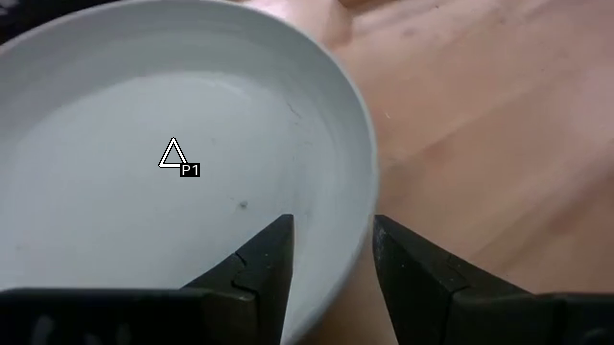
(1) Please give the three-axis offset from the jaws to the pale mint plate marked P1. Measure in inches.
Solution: 3.1 left, 0.5 up, 2.2 forward
